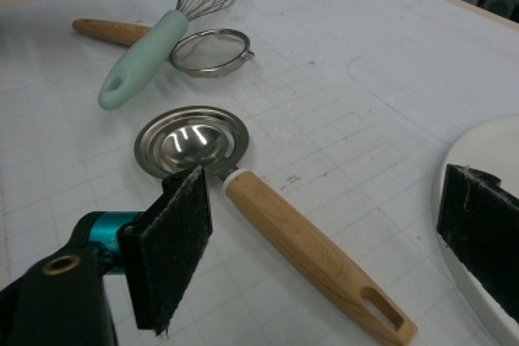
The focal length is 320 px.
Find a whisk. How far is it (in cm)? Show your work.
Position in the image: (135, 68)
Endpoints: (147, 33), (168, 54)
Size in pixels = sqrt((168 - 147)**2 + (54 - 33)**2) = 30 px
True size ~ 2.2 cm
Distance = focal length * true size / size in pixels = 320 * 2.2 / 30 = 23.5 cm
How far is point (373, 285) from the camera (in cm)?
14.7
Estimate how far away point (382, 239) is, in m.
0.179
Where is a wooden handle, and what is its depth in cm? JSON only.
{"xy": [119, 32], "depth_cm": 29.6}
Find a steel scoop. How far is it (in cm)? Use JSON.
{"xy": [187, 133], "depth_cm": 22.0}
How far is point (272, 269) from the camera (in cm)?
16.6
